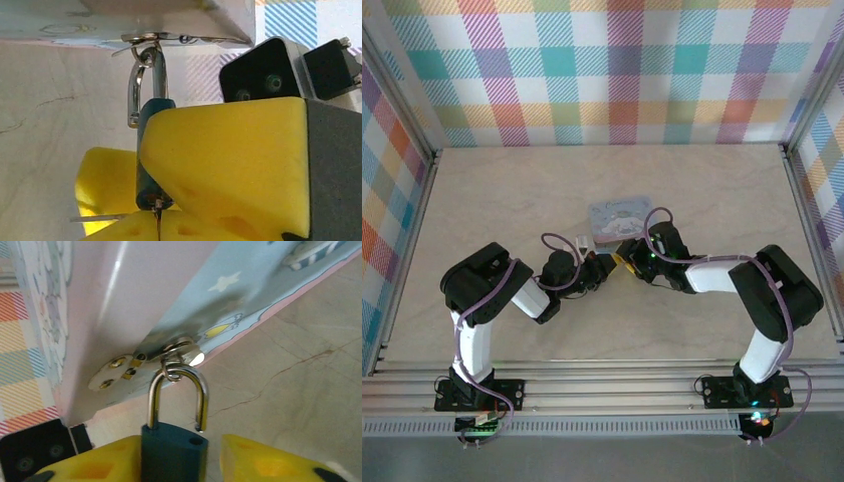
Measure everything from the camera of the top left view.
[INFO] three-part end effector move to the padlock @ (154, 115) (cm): left by 0, then up by 3, then forward by 1
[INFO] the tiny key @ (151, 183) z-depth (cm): 9
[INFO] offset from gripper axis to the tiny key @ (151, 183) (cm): left by 0, then up by 1
